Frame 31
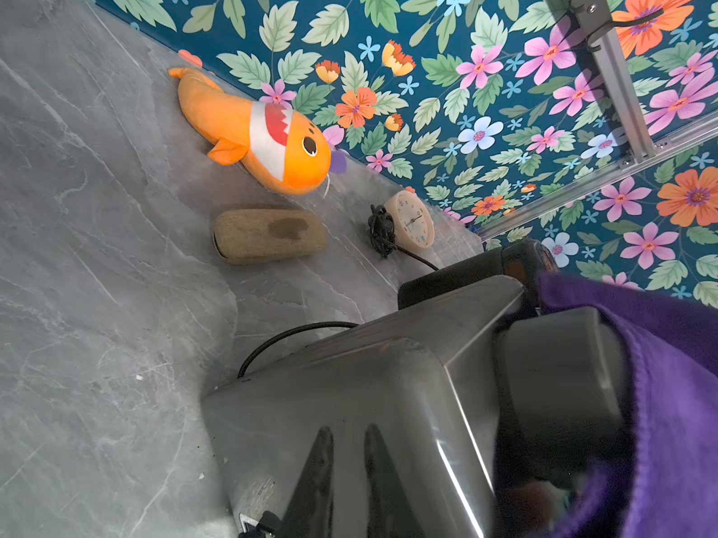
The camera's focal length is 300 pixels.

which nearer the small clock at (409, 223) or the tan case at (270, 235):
the tan case
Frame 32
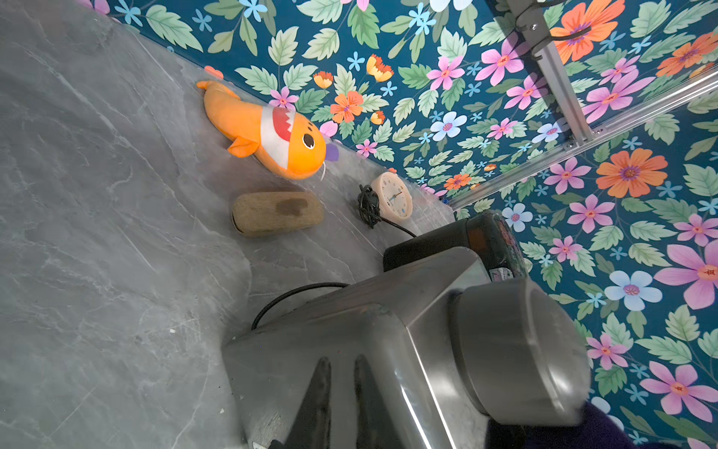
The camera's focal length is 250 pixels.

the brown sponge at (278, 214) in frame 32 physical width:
63 millimeters
